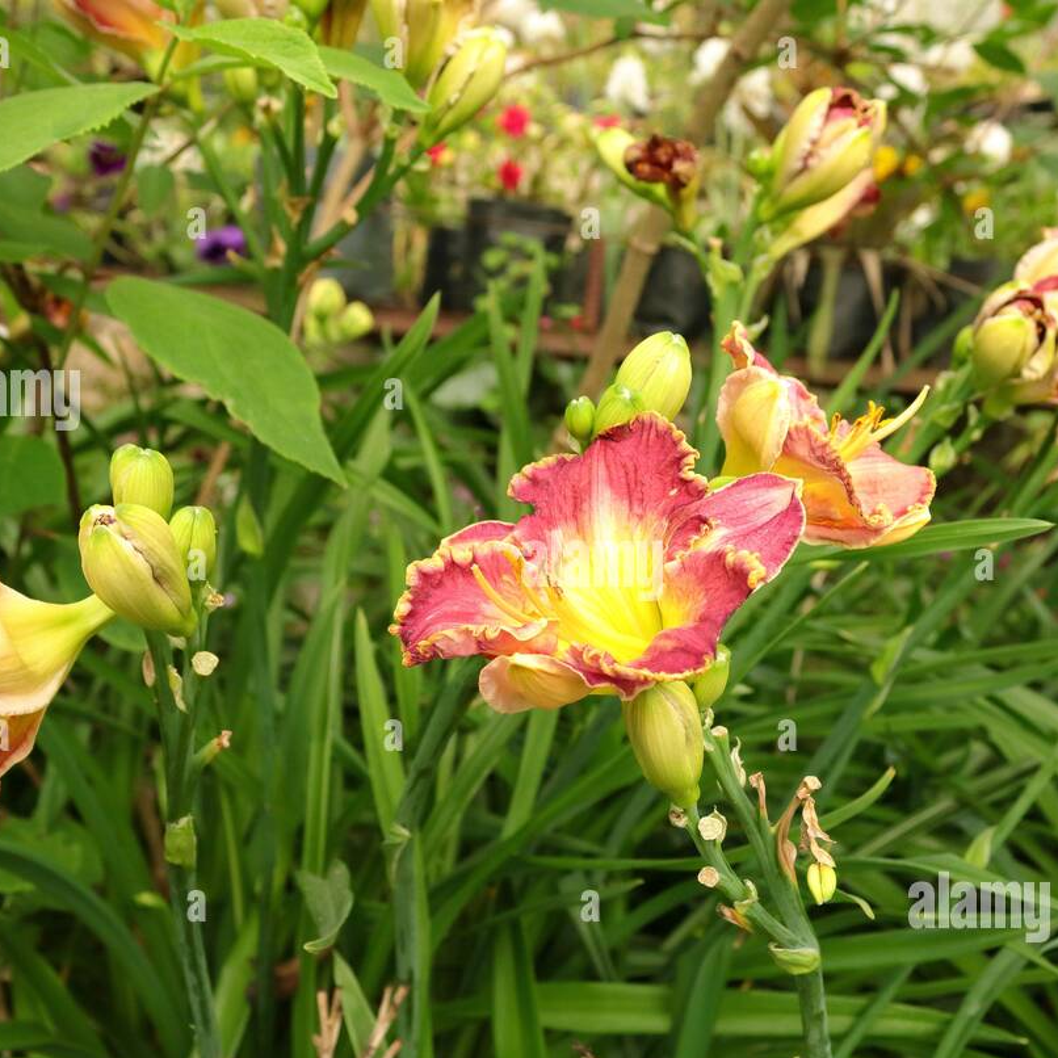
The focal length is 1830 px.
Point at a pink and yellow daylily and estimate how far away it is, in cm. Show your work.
Location: (599, 571)
Edge pixels: (404, 649), (797, 495)
Size in pixels = √((797 − 404)² + (649 − 495)²) = 422 px
Physical size ≈ 11.9 cm
Depth = focal length × physical size / size in pixels = 1830 × 11.9 / 422 = 51.6 cm
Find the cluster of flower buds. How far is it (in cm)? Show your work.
Location: (147, 546)
Edge pixels: (126, 446), (166, 630)
Size in pixels = √((166 − 126)² + (630 − 446)²) = 188 px
Physical size ≈ 5.3 cm
Depth = focal length × physical size / size in pixels = 1830 × 5.3 / 188 = 51.6 cm
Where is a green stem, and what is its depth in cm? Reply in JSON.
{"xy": [188, 881], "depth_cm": 60.3}
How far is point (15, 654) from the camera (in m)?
0.54
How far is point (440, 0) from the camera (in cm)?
68.8
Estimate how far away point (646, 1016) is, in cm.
75.9
